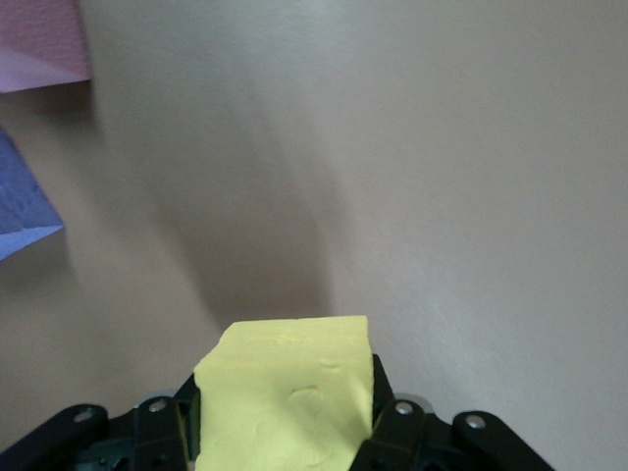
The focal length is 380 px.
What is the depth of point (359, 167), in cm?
21.9
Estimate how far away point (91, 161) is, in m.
0.22
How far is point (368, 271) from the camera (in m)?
0.23
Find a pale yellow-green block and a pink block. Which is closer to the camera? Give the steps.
Pale yellow-green block: at (285, 385), depth ≈ 11.9 cm
Pink block: at (42, 46), depth ≈ 18.3 cm
Depths: 11.9 < 18.3
Closer to the camera: pale yellow-green block
